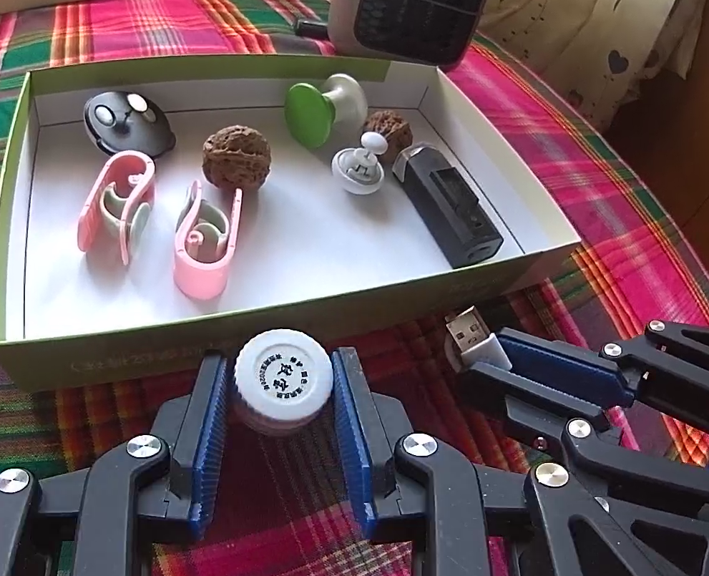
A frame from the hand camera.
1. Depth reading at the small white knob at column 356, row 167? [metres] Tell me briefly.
Its depth is about 0.199 m.
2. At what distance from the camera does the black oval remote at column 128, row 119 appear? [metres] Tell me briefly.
Approximately 0.166 m.
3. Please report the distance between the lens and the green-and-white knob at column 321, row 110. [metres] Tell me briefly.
That's 0.199 m.
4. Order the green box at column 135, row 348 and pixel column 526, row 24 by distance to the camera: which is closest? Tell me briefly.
The closer one is the green box at column 135, row 348.
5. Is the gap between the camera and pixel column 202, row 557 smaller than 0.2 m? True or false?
true
